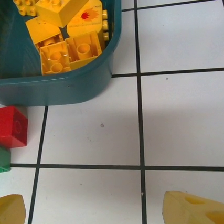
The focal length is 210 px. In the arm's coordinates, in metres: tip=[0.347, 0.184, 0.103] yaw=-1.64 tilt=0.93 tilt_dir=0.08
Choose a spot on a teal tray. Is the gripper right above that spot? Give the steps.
Teal tray: at (51, 89)
Going straight down, the gripper lands at: (113, 215)
Offset right in the picture: about -0.042 m
Offset up in the picture: about 0.097 m
Picture right, in the arm's axes = (cos(yaw), sin(yaw)) = (cos(-1.64), sin(-1.64)) = (-0.069, -0.998)
Picture up, in the arm's axes = (-sin(yaw), cos(yaw)) = (0.998, -0.069)
Move = offset right * picture right + offset up * picture up = -0.042 * (-0.069, -0.998) + 0.097 * (0.998, -0.069) = (0.100, 0.035) m
Goal = tip + move = (0.347, 0.184) + (0.100, 0.035) = (0.447, 0.219) m
Length of the move = sqrt(0.100^2 + 0.035^2) = 0.106 m
Lined up (within 0.02 m)? 0.106 >= 0.02, so no
